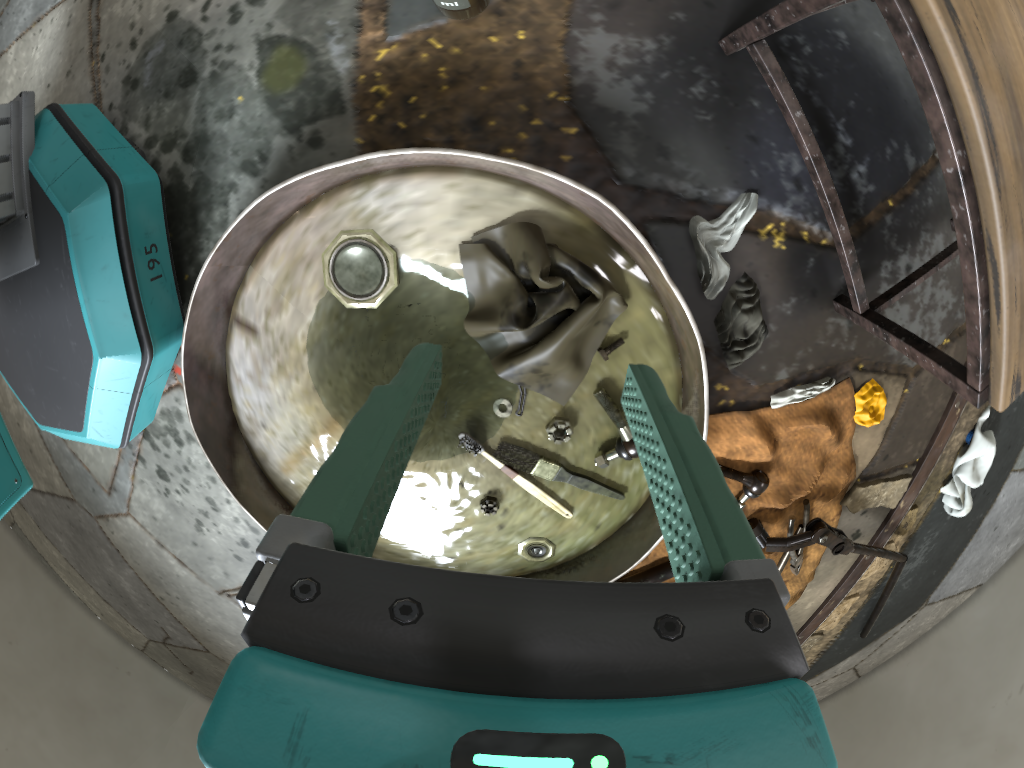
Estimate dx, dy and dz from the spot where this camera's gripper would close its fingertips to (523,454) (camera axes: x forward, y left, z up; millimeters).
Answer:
(327, -5, -85)

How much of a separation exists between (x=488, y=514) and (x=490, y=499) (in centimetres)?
2.0

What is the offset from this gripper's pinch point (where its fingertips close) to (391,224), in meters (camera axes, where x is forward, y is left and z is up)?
(0.223, 0.124, 0.149)

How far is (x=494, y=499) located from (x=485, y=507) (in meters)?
0.017

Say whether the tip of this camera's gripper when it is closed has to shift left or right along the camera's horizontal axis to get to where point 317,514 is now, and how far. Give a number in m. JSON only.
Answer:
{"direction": "left", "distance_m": 0.047}

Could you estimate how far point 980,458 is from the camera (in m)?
0.483

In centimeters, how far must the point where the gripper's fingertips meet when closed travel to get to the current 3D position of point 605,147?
30.9

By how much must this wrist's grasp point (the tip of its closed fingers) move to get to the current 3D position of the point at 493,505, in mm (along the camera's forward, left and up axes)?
(363, 32, -156)

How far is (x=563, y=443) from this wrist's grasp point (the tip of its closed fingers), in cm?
33.9

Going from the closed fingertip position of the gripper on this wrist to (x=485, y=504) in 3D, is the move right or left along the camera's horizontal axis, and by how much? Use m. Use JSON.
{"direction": "left", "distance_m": 0.041}

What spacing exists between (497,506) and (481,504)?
20 mm

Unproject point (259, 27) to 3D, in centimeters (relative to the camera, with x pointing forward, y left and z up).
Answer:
(30.6, 27.4, 38.6)

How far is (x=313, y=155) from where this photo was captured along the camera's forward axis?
378 mm

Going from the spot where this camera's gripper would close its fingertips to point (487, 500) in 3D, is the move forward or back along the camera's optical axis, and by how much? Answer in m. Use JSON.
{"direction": "forward", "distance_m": 0.360}

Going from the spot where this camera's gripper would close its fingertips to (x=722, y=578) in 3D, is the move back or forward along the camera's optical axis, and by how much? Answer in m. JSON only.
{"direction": "back", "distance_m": 0.093}

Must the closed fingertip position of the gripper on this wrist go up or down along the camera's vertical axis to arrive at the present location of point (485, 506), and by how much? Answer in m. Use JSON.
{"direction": "down", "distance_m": 0.155}

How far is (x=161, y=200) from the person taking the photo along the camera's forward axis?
13.74 inches

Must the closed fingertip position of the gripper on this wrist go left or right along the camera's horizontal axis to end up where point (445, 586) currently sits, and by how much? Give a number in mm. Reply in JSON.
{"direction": "left", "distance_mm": 18}

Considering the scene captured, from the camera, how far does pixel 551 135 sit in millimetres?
369

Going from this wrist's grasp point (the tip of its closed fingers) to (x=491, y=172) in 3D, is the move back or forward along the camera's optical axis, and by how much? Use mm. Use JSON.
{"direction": "forward", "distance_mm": 196}
